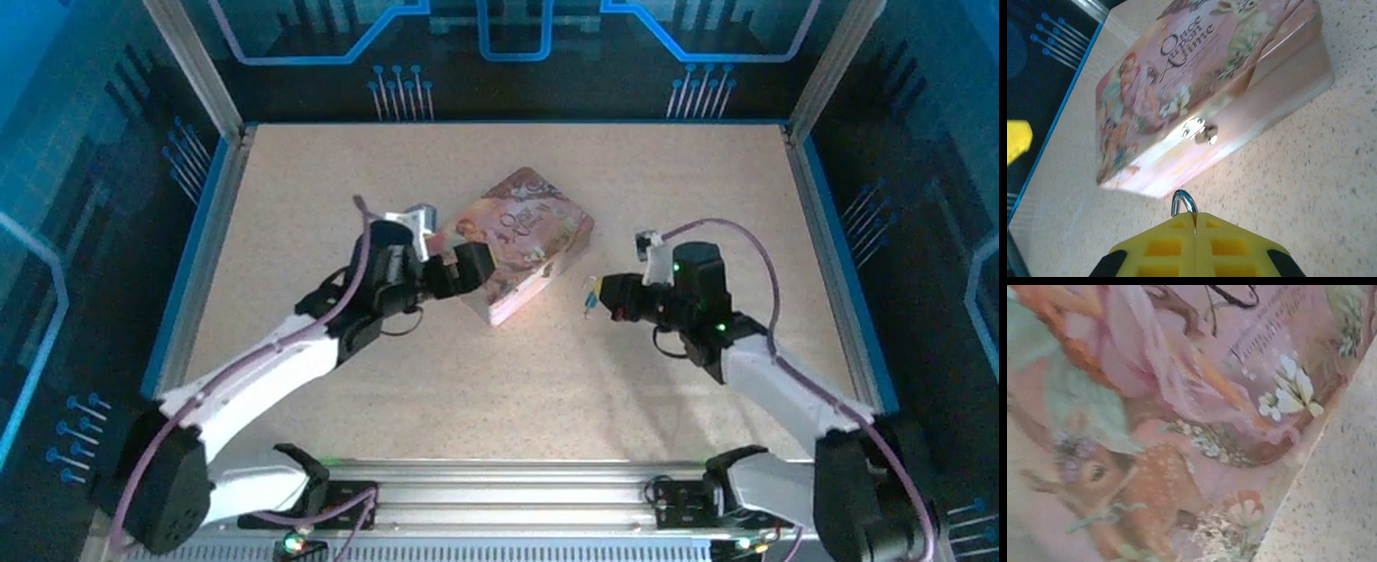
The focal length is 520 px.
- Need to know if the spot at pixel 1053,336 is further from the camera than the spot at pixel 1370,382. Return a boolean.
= False
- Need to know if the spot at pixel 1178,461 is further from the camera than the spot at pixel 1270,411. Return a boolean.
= False
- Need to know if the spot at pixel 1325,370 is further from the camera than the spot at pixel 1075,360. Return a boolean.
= True
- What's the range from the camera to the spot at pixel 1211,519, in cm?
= 19.6
